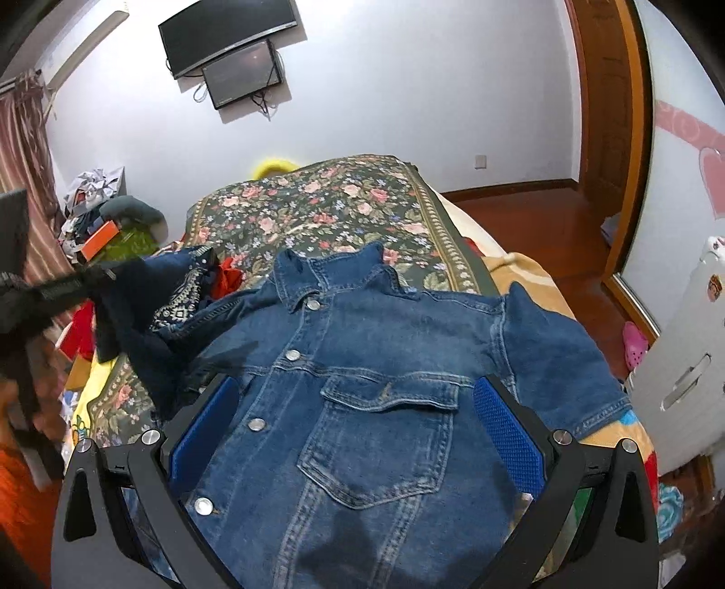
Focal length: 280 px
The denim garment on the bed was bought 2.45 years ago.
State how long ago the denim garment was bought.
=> The denim garment was bought 2.45 years ago.
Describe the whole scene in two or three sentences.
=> A blue denim garment is spread out on a bed with a floral cover, with black gripper jaws with blue pads in front of it. Clothes and other items are piled to the left, and another dark gripper is visible at the left edge. Behind the bed are a pale wall with two dark screens and an open doorway beside a reddish-brown floor.
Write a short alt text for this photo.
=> A gripper with blue pads reaches toward a denim garment laid out on a floral-covered bed.
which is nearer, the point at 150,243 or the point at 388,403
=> The point at 388,403.
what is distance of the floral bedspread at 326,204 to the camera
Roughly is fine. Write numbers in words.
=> Sixty-six centimetres.
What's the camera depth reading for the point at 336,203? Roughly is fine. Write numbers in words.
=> Sixty-six centimetres.
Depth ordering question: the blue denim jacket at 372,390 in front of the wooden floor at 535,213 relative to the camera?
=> Yes.
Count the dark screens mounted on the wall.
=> Two screens
